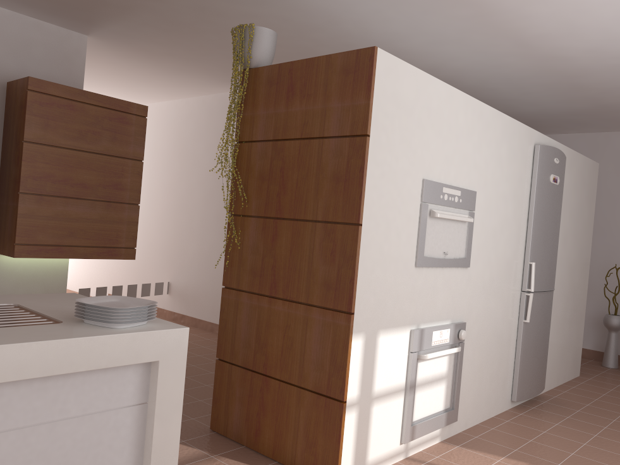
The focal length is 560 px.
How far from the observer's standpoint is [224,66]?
484 centimetres

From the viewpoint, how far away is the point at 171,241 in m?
6.34

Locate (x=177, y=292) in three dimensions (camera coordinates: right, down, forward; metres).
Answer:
(-1.47, 0.66, 6.21)

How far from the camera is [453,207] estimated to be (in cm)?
314

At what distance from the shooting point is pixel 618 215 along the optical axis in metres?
6.08

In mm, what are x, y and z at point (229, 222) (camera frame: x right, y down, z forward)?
(-436, -56, 3017)

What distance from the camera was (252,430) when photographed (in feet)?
9.46

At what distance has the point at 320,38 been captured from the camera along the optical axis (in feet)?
12.9

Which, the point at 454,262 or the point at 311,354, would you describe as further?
the point at 454,262

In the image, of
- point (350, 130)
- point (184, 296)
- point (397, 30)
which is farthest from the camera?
point (184, 296)

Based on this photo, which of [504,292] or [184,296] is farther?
[184,296]

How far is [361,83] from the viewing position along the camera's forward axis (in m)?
2.54

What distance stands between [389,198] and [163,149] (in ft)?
14.7

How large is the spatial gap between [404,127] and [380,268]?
693 millimetres

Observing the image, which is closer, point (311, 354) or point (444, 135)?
point (311, 354)

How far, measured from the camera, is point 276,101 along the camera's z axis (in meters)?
2.89

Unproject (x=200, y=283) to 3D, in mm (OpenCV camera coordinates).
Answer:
(-1172, 542, 5964)

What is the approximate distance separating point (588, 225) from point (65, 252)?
445 centimetres

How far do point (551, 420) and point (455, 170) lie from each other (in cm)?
195

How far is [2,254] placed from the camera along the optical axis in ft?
12.5

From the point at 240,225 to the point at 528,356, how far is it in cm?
240

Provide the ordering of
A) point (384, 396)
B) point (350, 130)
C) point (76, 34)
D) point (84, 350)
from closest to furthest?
point (84, 350) → point (350, 130) → point (384, 396) → point (76, 34)

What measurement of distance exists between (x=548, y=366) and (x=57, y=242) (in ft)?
12.8
